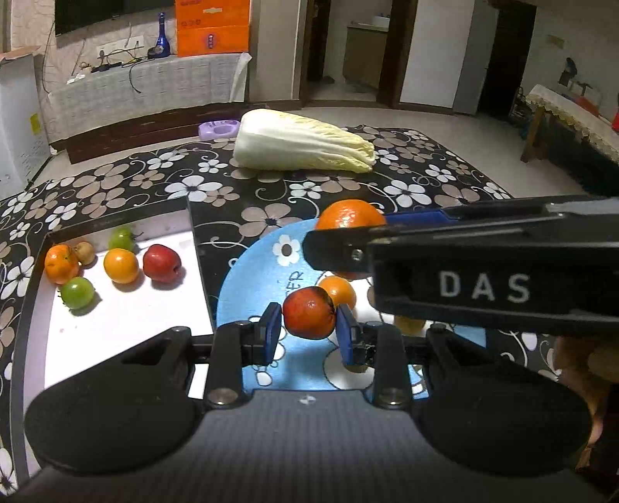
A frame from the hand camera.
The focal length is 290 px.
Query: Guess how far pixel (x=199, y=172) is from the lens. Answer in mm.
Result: Its depth is about 392 mm.
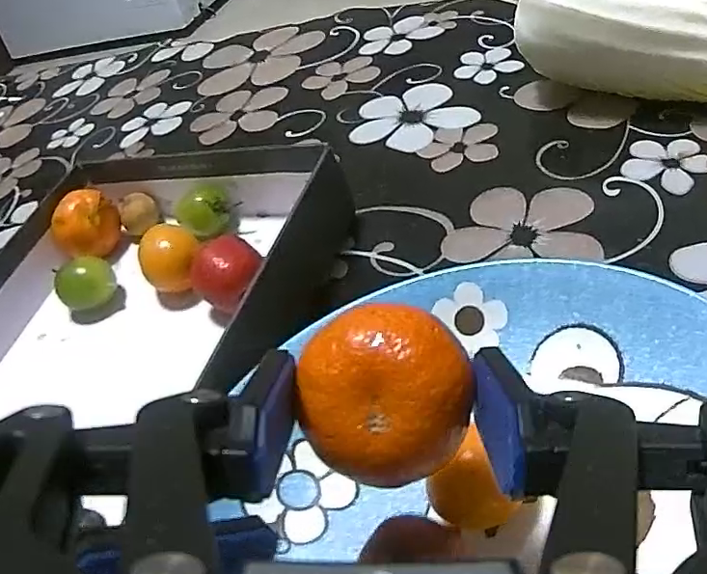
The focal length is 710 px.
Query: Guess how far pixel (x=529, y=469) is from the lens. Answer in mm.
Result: Its depth is about 98 mm.
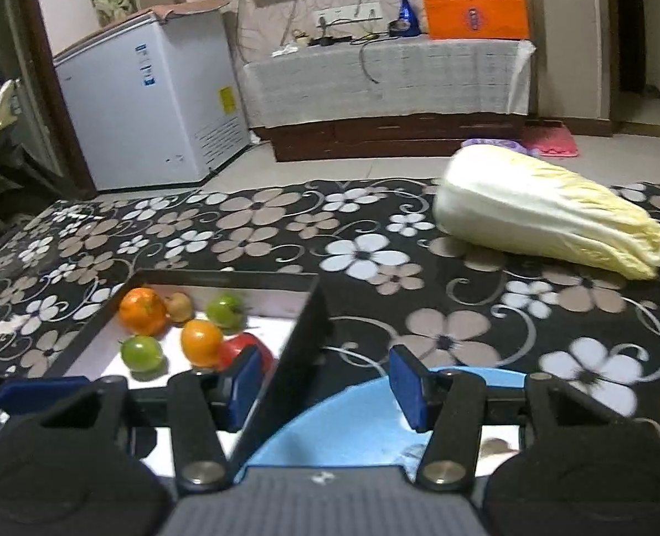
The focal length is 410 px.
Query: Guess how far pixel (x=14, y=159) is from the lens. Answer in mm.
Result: Its depth is about 1036 mm.
